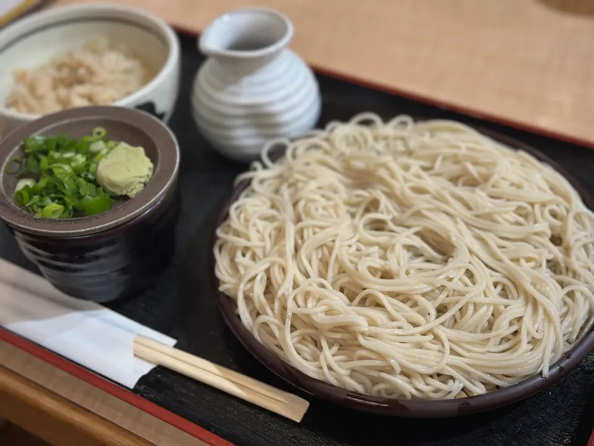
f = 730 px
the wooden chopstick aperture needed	1 cm
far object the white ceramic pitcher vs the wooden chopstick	the white ceramic pitcher
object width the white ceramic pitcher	7 cm
